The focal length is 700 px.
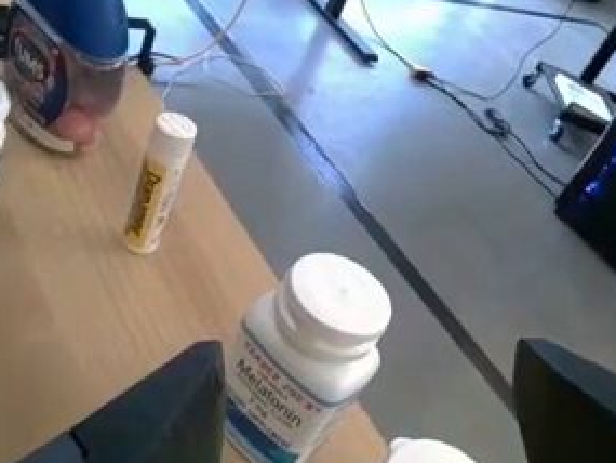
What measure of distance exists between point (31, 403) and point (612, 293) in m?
2.495

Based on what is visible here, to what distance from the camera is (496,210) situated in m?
2.563

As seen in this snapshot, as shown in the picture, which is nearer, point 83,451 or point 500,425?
point 83,451

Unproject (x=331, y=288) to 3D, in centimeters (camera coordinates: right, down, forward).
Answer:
(0.8, 2.0, 24.2)

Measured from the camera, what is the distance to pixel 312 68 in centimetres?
287.1

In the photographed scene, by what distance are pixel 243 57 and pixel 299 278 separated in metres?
2.572

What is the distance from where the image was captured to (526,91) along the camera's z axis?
140.48 inches

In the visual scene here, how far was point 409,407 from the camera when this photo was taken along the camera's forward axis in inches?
67.01

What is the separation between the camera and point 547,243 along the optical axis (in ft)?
8.309

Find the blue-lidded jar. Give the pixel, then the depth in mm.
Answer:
(70, 35), 328 mm

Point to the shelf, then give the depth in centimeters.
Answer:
(42, 325), 29.0 centimeters

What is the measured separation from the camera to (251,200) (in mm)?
2077

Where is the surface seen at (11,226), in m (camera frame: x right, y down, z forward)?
(-0.136, -0.002, 0.323)

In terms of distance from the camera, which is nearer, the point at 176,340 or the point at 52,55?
the point at 176,340

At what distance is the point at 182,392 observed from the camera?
0.276 feet

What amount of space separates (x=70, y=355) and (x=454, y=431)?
5.100ft

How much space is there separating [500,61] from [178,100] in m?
2.076

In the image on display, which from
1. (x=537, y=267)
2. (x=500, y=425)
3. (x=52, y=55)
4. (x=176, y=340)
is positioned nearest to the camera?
(x=176, y=340)

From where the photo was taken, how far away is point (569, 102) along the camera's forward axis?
327.7cm
